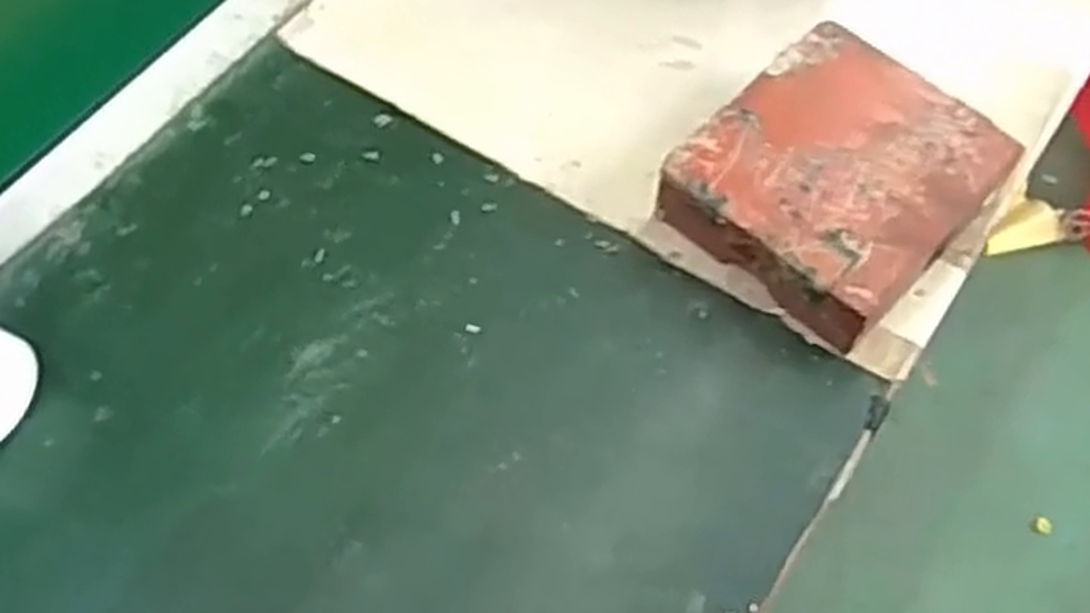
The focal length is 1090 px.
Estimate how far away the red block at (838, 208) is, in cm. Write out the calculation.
Endpoints: (736, 95), (945, 253)
Real size ≈ 13.8 cm
Size in the image = √((945 − 736)² + (253 − 95)²) = 262 px
Distance = focal length × real size ÷ size in the image = 1090 × 13.8 ÷ 262 = 57.4 cm
